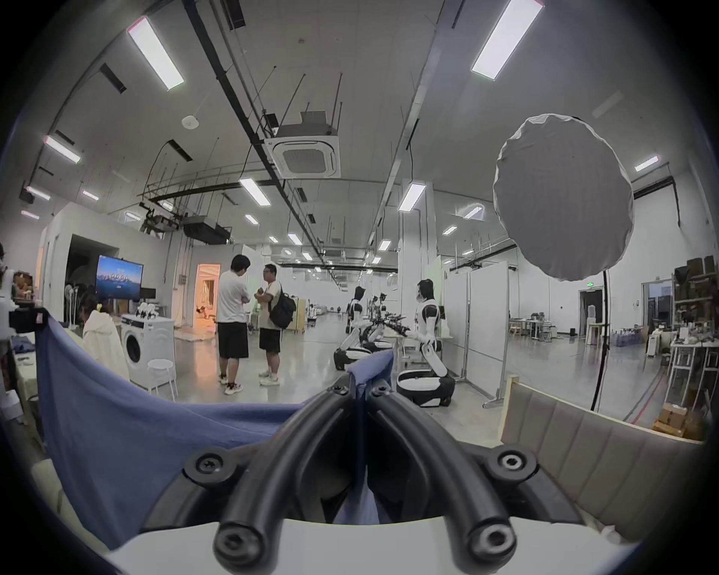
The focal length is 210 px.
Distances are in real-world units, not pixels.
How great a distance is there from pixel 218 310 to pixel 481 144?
643.3 centimetres

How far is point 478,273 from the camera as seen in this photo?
9.516 feet

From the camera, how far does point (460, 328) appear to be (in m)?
3.393

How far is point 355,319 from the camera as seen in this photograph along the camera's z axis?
390.6cm

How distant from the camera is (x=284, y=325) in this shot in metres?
2.811

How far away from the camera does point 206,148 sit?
163.25 inches

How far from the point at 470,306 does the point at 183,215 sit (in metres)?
8.780

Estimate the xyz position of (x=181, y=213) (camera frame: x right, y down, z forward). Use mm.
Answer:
(-6368, -2664, 5577)

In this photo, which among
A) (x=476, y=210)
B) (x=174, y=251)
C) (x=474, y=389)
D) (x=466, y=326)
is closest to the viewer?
(x=474, y=389)

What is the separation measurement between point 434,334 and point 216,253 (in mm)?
7597

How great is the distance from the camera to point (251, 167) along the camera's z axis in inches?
201.14

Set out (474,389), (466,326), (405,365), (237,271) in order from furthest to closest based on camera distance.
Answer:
(405,365) → (466,326) → (474,389) → (237,271)

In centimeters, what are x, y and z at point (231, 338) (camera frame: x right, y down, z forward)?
(-152.4, 60.9, 220.9)

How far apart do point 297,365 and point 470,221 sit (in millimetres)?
8326

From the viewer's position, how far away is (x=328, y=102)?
3.389 m

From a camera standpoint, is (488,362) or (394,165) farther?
(394,165)

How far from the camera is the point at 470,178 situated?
18.372 feet

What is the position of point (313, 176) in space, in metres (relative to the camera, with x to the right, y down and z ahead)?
(-0.773, -1.863, 3.217)

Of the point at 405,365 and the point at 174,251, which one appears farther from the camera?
the point at 174,251

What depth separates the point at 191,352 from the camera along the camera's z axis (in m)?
3.482

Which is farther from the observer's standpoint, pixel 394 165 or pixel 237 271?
pixel 394 165

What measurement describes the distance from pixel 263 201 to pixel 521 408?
538.8 cm

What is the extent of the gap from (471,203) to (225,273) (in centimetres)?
812.4
